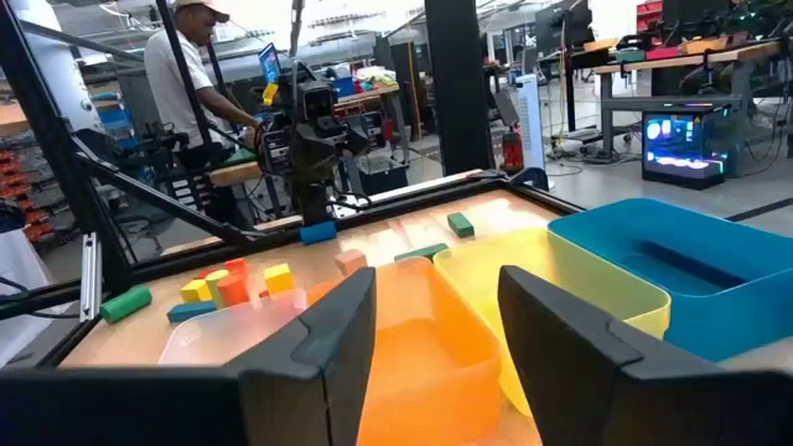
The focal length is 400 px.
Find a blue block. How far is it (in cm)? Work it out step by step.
Location: (317, 233)
Opposite edges: (301, 237), (334, 228)
Size in the image = sqrt((334 - 301)^2 + (237 - 228)^2) = 34 px
Physical size: about 6.4 cm
Distance = focal length * physical size / size in the image = 400 * 6.4 / 34 = 75.3 cm
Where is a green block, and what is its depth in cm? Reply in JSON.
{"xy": [461, 224], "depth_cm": 66.7}
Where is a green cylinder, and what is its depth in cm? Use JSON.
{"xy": [128, 302], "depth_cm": 64.1}
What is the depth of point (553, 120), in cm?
392.5
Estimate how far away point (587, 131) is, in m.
3.793
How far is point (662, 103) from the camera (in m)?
2.931
